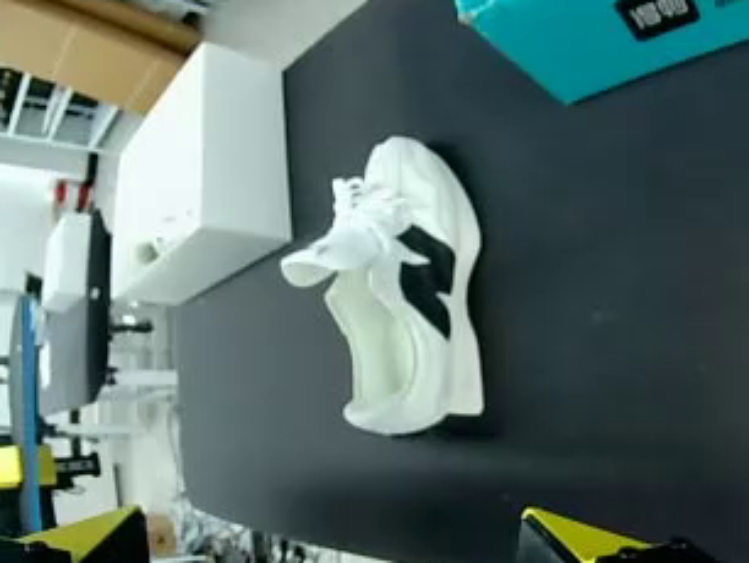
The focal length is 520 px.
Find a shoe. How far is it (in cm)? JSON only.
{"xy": [400, 248], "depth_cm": 43.9}
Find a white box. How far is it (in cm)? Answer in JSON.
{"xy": [204, 175], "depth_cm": 61.6}
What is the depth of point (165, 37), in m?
3.034
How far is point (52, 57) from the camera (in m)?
2.867
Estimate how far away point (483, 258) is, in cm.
46.5
